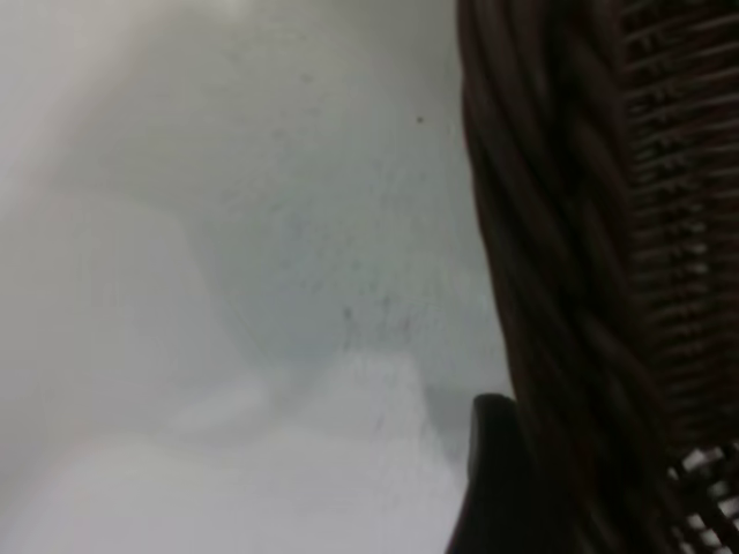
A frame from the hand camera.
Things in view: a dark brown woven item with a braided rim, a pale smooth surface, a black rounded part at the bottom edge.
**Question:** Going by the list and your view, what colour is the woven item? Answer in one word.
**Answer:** Brown

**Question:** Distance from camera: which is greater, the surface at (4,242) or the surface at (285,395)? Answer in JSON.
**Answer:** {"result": "surface at (285,395)"}

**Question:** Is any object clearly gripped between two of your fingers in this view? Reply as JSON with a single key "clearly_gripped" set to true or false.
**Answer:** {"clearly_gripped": false}

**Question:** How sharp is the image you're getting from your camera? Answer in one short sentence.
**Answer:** The image is rather blurry and lacks fine detail.

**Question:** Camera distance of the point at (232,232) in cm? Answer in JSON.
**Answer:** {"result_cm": 17.4}

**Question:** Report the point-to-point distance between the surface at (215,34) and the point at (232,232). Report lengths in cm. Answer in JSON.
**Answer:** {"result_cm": 4.6}

